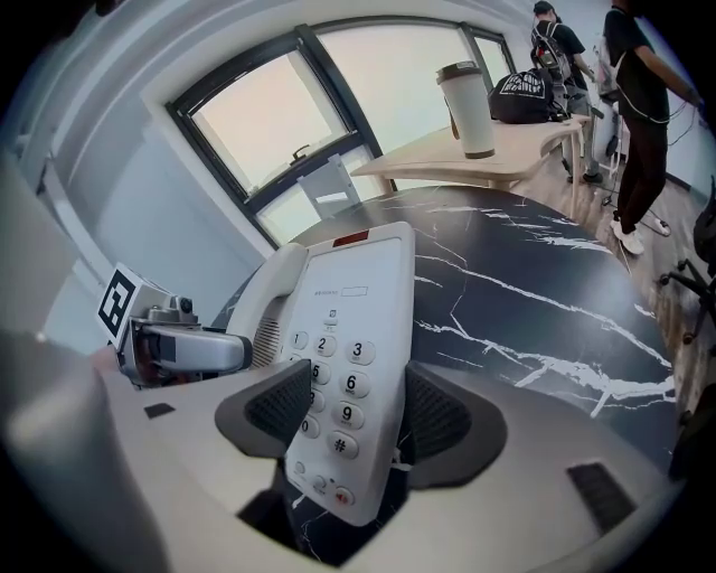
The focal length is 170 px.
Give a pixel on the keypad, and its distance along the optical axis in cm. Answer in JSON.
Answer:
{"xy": [341, 369], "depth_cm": 9.2}

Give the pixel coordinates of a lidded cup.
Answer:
[464,105]

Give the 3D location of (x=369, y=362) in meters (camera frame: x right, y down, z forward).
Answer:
(0.007, 0.043, 0.086)

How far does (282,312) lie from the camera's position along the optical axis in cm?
14.1

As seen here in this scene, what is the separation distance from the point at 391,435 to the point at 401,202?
1.187 ft

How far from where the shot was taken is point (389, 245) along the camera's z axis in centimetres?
12.3

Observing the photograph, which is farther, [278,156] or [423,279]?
[278,156]

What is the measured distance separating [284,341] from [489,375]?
0.148m

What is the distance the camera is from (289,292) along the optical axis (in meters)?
0.152

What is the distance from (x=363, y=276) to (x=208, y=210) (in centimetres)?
91.2

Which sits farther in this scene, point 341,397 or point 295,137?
point 295,137

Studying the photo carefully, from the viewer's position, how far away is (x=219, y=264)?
740 millimetres

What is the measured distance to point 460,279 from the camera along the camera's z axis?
149 mm

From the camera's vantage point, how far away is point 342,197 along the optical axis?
511 mm

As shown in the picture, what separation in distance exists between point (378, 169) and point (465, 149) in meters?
0.335

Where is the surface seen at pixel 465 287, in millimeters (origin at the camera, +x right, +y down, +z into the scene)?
(100, 4, 141)

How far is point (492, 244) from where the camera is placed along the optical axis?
153 millimetres

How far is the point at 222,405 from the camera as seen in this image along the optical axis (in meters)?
0.036

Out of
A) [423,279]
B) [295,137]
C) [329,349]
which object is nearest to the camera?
[329,349]
